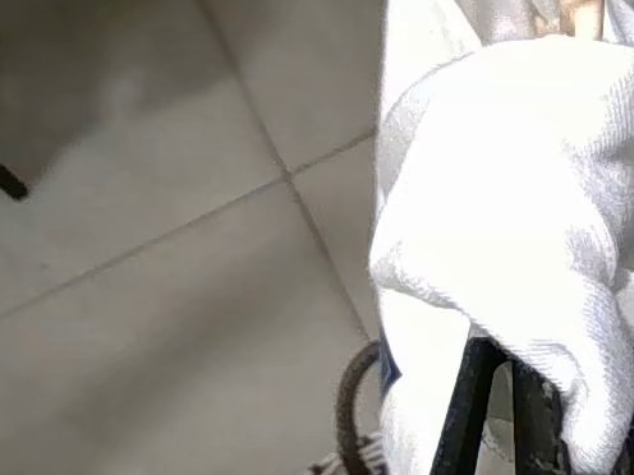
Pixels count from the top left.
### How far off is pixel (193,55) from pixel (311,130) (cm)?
approx 28.6 cm

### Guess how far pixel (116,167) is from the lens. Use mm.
It's roughly 1298 mm from the lens.

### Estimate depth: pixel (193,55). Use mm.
Looks like 1373 mm.

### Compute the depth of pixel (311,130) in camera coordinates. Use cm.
It's about 119.0 cm away.

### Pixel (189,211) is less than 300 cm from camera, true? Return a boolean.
True

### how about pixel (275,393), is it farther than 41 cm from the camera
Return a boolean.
True

